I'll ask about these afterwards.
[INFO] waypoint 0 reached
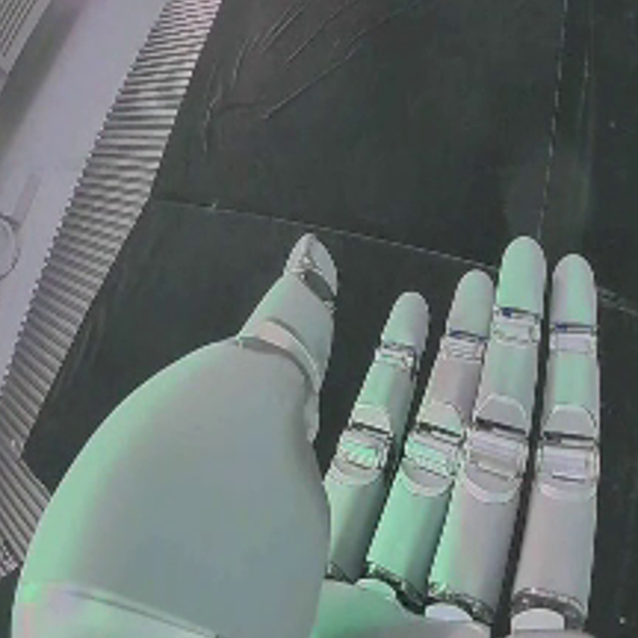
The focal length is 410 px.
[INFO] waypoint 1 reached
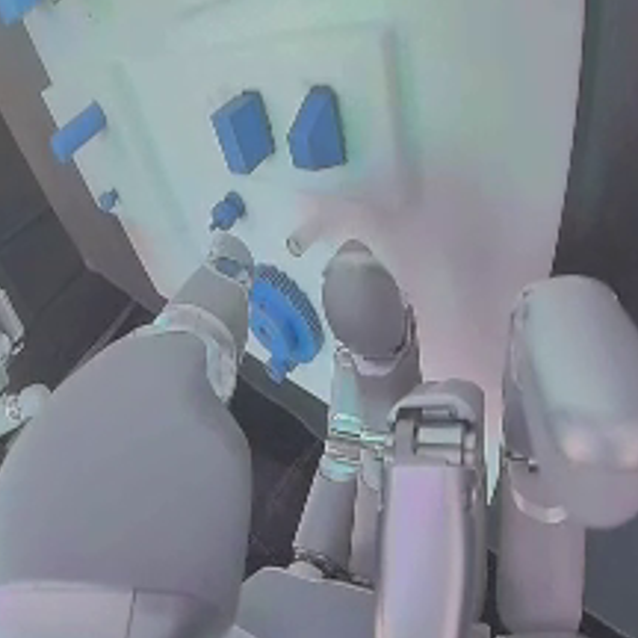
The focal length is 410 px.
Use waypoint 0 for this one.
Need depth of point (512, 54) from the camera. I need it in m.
The camera sees point (512, 54) at a depth of 0.771 m.

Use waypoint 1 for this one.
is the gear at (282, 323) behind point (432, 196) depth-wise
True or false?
true

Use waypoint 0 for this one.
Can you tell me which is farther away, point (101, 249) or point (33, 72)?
For point (101, 249) versus point (33, 72), the deeper object is point (33, 72).

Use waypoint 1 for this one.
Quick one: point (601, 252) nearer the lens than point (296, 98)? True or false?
true

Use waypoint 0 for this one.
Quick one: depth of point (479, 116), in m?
Measured from the camera, point (479, 116) is 0.755 m away.

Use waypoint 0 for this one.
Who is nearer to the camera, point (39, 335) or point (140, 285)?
Measured from the camera, the closer of point (39, 335) and point (140, 285) is point (140, 285).

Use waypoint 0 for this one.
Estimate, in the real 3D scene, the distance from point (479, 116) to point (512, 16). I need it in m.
A straight line from point (479, 116) to point (512, 16) would be 0.281 m long.

